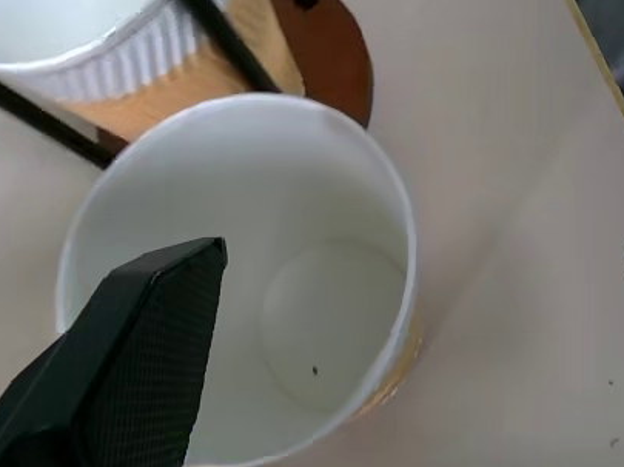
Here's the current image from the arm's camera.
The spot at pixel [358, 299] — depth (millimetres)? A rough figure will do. 186 mm
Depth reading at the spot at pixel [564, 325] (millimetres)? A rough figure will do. 180 mm
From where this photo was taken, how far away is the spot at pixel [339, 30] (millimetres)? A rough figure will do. 213 mm
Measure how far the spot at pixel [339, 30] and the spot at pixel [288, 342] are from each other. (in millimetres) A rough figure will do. 110 mm
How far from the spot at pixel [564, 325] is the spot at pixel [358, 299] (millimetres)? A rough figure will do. 63 mm
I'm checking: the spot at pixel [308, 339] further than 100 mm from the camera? Yes
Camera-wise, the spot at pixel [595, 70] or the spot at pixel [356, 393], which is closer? The spot at pixel [356, 393]
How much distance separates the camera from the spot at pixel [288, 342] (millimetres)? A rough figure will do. 190 mm
